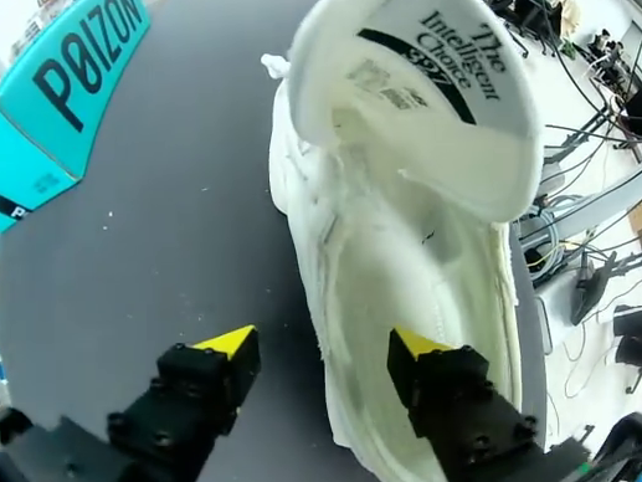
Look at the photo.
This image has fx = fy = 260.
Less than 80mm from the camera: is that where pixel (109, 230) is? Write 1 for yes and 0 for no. 0
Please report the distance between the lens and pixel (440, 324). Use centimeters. 14.4cm
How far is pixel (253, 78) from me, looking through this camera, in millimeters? 228mm
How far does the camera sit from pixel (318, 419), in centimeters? 14.5cm
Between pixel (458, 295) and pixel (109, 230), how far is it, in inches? 11.0in
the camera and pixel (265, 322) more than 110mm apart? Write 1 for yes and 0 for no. 1
